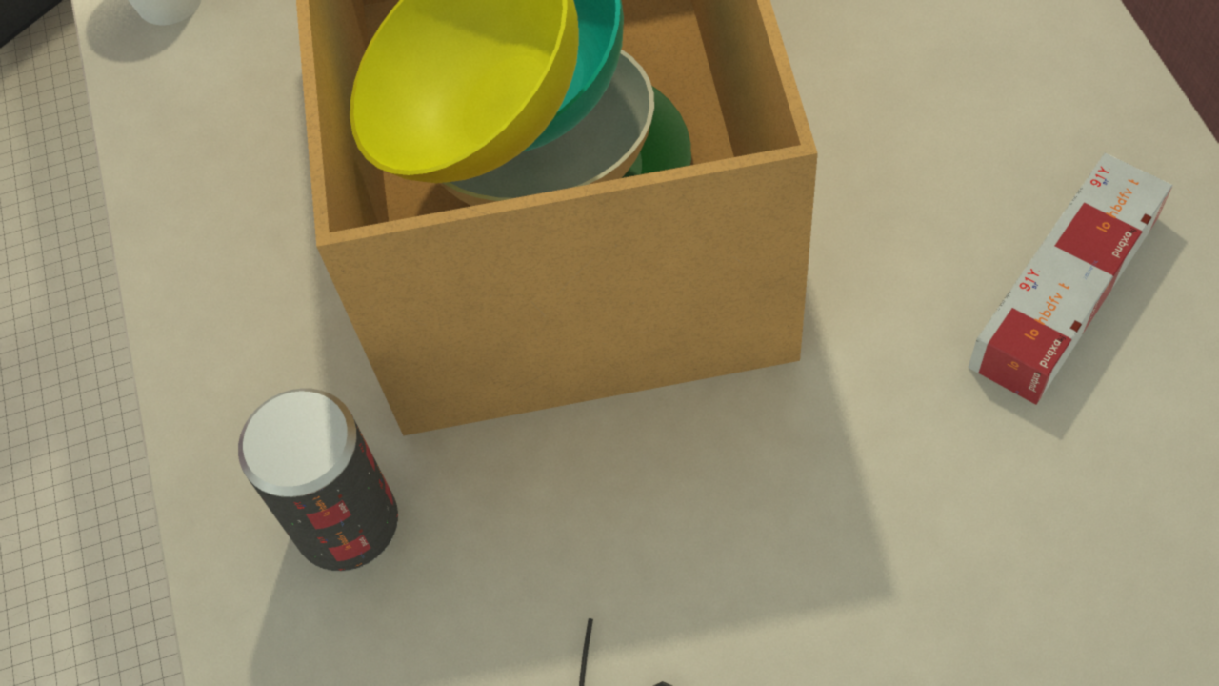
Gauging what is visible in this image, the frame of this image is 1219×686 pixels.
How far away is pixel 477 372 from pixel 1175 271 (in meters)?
0.46

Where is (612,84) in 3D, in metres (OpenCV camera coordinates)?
(0.002, -0.172, 0.950)

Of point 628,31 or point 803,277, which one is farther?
point 628,31

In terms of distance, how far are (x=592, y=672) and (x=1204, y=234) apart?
1.625ft

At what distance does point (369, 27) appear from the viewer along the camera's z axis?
3.564 feet

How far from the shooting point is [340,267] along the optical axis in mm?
743

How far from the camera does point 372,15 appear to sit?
1.09 metres

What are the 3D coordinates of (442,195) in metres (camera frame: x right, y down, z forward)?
(-0.118, -0.104, 1.003)

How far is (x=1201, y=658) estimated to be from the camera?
0.81 metres

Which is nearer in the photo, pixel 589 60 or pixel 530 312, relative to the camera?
pixel 530 312

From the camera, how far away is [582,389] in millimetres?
902

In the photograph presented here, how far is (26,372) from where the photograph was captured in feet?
6.26

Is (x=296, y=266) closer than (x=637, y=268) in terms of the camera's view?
No

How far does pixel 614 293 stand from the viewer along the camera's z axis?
0.81 metres

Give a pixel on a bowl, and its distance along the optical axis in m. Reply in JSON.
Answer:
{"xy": [461, 84], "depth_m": 0.885}

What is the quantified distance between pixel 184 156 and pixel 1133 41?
0.69 m

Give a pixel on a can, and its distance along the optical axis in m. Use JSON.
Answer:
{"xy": [319, 478], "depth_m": 0.768}

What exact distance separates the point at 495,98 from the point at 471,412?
0.20 metres

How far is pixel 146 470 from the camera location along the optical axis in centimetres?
182.2
